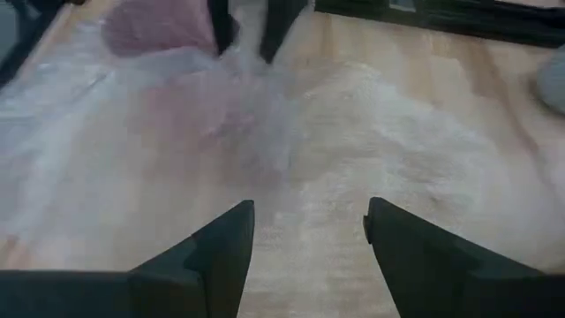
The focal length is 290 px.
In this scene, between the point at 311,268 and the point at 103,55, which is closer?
the point at 311,268

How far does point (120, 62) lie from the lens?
293mm

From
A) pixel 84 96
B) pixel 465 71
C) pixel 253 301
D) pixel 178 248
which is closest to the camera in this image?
pixel 178 248

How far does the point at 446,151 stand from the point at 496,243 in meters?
0.10

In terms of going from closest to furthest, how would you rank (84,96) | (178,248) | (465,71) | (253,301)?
(178,248), (253,301), (84,96), (465,71)

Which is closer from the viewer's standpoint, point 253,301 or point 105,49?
point 253,301

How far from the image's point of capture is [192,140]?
261 millimetres

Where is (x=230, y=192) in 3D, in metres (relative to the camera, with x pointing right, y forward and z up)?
(-0.044, 0.242, -0.027)

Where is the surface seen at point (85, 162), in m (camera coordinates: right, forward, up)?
(-0.164, 0.235, -0.002)

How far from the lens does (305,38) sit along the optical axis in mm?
357

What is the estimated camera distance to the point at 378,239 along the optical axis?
96 mm

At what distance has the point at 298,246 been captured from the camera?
0.23 meters

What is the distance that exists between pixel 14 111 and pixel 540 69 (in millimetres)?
579

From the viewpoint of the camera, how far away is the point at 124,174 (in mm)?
236

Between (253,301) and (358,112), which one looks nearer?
(253,301)

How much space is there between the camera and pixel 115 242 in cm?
20.9

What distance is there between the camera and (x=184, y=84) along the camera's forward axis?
292mm

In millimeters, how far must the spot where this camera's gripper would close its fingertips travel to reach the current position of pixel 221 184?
149

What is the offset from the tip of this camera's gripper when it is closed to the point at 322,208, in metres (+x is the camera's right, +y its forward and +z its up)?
(0.024, 0.138, -0.023)

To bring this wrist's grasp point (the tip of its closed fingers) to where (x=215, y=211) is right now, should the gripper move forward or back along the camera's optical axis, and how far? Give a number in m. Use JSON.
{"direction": "forward", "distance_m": 0.123}

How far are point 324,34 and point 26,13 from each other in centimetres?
33.7

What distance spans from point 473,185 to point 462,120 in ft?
0.28

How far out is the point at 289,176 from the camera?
25.8 centimetres

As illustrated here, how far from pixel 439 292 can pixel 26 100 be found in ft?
1.11

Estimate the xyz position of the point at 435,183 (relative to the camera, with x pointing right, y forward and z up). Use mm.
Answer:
(149, 279, -23)

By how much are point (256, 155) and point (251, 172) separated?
1.8 cm

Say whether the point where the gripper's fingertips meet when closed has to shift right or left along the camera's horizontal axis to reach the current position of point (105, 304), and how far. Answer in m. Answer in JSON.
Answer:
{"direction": "left", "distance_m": 0.033}
